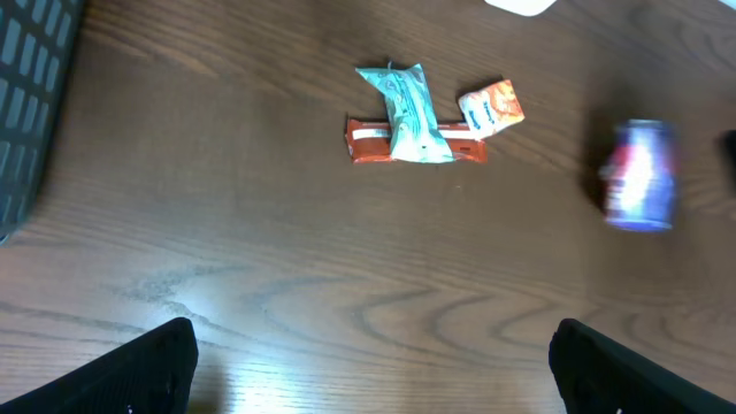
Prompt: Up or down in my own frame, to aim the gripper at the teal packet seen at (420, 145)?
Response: down

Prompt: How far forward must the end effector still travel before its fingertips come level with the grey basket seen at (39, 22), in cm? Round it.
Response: 22

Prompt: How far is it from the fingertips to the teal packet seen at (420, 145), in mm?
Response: 303

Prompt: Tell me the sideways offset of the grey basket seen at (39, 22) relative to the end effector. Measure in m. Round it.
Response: left 0.23

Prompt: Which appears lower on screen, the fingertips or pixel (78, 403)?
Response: pixel (78, 403)

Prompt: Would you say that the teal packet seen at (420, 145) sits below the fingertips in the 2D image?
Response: no

